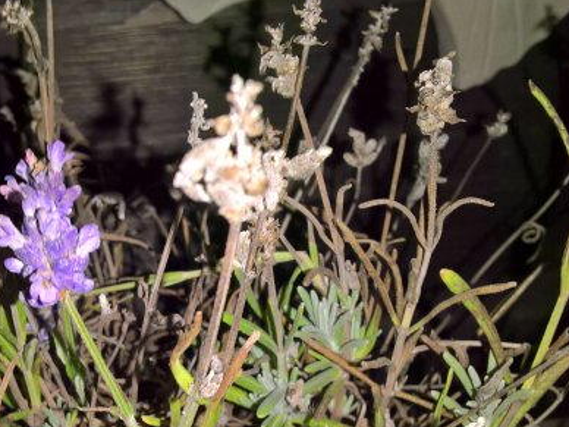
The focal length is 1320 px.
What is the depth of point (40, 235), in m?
0.296
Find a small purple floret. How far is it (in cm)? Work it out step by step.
Pixel: (46, 229)
Endpoints: (31, 151), (56, 303)
Apparent size = sqrt((56 - 31)**2 + (303 - 151)**2) = 154 px
Physical size ~ 3.5 cm
Distance from the camera = focal length * physical size / apparent size = 1320 * 3.5 / 154 = 30.0 cm
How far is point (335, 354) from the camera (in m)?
0.378
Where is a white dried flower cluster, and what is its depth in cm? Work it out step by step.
Pixel: (242, 160)
Endpoints: (208, 203), (261, 84)
Apparent size = sqrt((261 - 208)**2 + (203 - 84)**2) = 130 px
Physical size ~ 2.4 cm
Distance from the camera = focal length * physical size / apparent size = 1320 * 2.4 / 130 = 24.4 cm
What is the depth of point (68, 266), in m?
0.297
